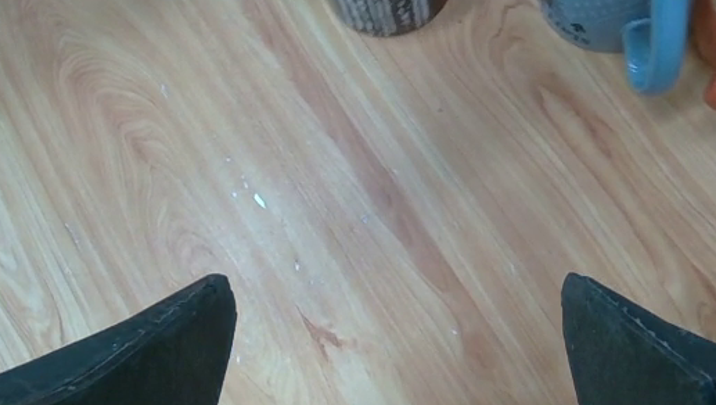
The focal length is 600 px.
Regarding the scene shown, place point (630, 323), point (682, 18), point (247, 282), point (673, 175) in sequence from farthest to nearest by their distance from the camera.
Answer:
point (247, 282) > point (673, 175) > point (682, 18) > point (630, 323)

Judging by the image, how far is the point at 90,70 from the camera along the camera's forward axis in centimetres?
32.9

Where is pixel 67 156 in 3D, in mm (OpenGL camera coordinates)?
(-153, 24, -325)

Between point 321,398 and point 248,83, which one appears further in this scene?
point 248,83

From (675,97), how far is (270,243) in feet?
0.680

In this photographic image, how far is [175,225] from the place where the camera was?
30.9cm

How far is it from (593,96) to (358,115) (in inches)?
4.52

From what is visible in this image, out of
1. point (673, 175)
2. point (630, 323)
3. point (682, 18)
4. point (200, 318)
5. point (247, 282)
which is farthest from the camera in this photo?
point (247, 282)

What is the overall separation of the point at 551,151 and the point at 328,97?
0.372ft

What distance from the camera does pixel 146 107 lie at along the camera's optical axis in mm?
321

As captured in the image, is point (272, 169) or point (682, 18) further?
point (272, 169)

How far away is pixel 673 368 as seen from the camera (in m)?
0.084

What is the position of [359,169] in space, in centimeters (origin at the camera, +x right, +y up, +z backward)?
(0.1, 1.6, -29.6)

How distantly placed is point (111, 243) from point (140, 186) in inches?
1.29

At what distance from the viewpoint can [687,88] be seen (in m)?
0.271

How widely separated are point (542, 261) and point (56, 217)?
0.250 meters

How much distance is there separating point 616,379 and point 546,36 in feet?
0.719

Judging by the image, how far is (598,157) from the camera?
275 mm

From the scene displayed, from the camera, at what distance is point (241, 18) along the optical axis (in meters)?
0.317

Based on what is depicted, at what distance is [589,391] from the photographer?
0.121 metres

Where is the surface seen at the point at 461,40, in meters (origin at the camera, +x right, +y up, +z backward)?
(0.052, 0.080, -0.294)

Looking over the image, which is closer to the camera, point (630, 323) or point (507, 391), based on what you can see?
point (630, 323)

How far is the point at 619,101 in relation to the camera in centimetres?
27.6
